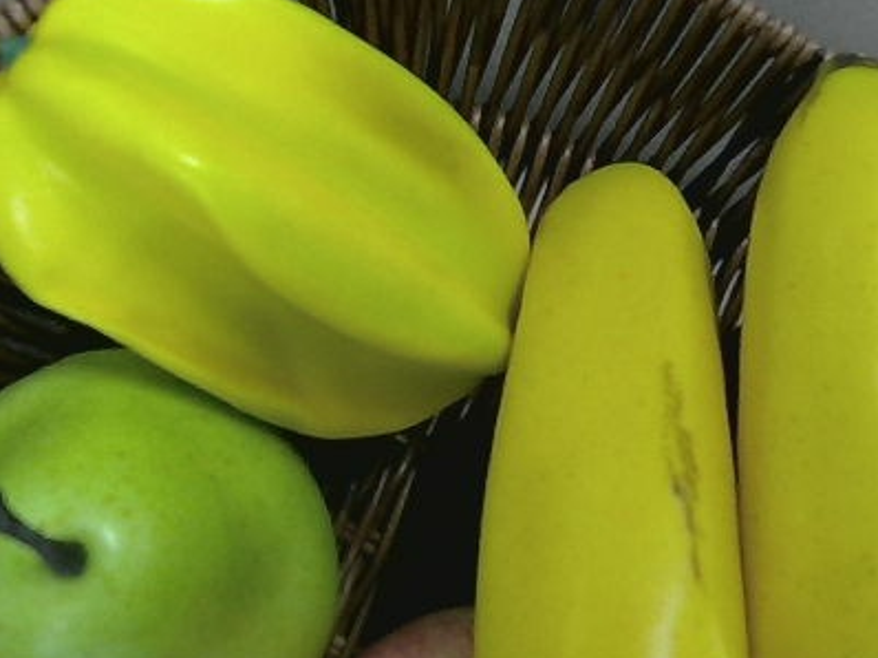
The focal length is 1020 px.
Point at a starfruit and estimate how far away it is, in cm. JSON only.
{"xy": [210, 177], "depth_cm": 15.4}
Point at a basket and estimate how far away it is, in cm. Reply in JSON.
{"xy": [587, 54], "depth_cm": 21.8}
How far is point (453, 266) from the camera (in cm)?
17.4
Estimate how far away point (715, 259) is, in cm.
25.0
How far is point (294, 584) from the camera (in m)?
0.175
